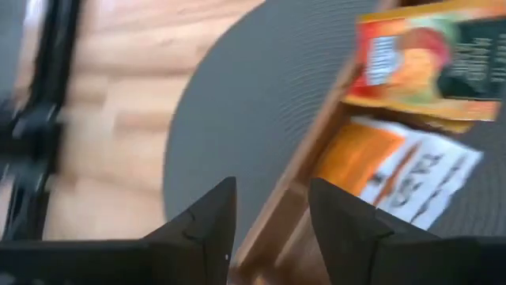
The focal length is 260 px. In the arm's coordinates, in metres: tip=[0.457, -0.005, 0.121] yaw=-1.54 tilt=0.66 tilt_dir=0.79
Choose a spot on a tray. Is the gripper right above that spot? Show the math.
Tray: at (296, 172)
Going straight down, the gripper lands at: (333, 179)
Offset right in the image ≈ -0.017 m
Offset up in the image ≈ 0.006 m
Image right, in the arm's axes = (cos(yaw), sin(yaw)) = (cos(-1.54), sin(-1.54)) = (0.031, -1.000)
Image up, in the arm's axes = (-sin(yaw), cos(yaw)) = (1.000, 0.031)
Move = offset right · image right + offset up · image up = -0.017 · (0.031, -1.000) + 0.006 · (1.000, 0.031) = (0.005, 0.017) m
New position = tip + move = (0.457, -0.005) + (0.005, 0.017) = (0.462, 0.012) m
Distance to move = √(0.005² + 0.017²) = 0.018 m
Lined up (within 0.02 m)? 0.018 < 0.02, so yes
